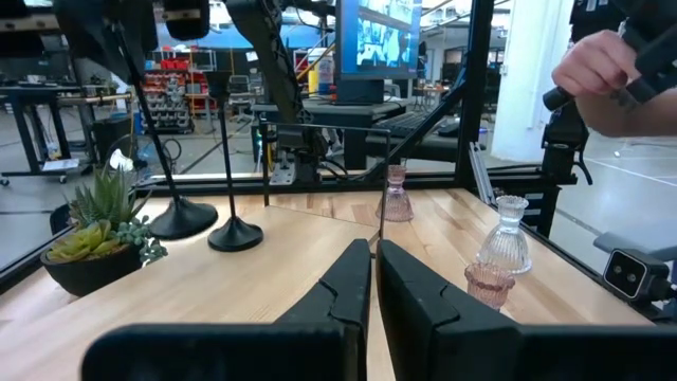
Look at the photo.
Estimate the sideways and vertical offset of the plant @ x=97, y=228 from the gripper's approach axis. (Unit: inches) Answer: left by 11.7, down by 4.7
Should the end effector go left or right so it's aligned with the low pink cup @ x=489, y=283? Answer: right
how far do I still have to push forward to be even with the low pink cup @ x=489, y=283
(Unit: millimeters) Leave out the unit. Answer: 163
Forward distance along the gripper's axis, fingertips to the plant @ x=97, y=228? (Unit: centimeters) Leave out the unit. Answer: 26.3
